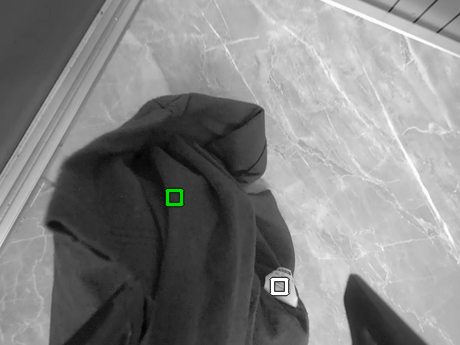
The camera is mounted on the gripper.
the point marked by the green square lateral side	Left.
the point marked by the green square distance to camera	14.7 cm.
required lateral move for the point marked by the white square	Right.
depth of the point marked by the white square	17.4 cm.
